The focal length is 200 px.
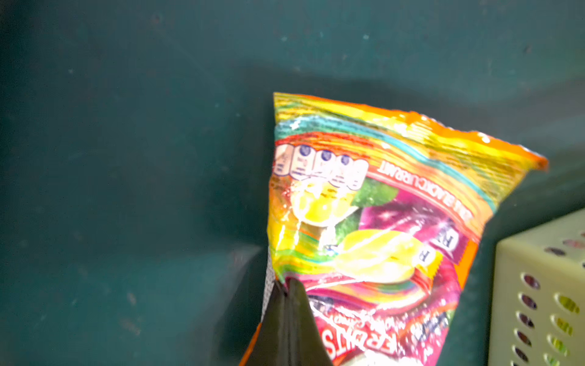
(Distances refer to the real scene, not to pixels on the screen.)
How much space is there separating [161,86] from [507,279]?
0.231 m

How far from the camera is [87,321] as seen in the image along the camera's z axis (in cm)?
10.1

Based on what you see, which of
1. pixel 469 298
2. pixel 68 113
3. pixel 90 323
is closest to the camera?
pixel 68 113

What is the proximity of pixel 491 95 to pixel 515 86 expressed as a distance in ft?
0.053

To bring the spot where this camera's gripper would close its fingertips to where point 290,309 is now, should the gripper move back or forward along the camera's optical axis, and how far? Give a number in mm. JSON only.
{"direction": "back", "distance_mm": 20}

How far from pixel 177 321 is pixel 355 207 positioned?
11.0 centimetres

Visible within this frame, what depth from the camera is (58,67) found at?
3.02 inches

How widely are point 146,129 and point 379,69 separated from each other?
109 mm

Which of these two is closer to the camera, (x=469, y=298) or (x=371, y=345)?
(x=371, y=345)

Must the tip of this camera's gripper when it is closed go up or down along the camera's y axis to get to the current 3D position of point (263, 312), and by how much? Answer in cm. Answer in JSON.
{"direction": "down", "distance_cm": 2.1}

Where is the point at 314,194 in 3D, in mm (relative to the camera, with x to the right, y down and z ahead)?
(11, 7, 88)

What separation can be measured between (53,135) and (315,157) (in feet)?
0.346

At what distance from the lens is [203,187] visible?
97 millimetres

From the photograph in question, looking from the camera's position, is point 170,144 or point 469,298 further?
point 469,298

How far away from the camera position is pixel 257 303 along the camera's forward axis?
0.118 metres

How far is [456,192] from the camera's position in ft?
0.333

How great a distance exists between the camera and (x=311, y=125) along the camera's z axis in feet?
0.293

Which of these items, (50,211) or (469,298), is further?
(469,298)

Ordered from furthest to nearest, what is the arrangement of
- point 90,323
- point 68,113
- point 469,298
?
point 469,298, point 90,323, point 68,113

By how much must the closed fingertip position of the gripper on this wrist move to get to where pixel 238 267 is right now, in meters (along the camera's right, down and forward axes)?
(-0.027, -0.005, 0.015)

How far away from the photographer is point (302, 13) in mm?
87

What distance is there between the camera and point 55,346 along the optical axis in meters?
0.101

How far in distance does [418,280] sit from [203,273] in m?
0.112

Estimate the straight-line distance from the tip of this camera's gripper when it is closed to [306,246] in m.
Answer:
0.024

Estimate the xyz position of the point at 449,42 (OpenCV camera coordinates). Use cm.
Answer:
(8.0, -6.3, 10.2)

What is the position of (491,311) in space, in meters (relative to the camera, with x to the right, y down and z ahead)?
(0.156, 0.097, 0.158)

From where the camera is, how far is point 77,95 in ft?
0.262
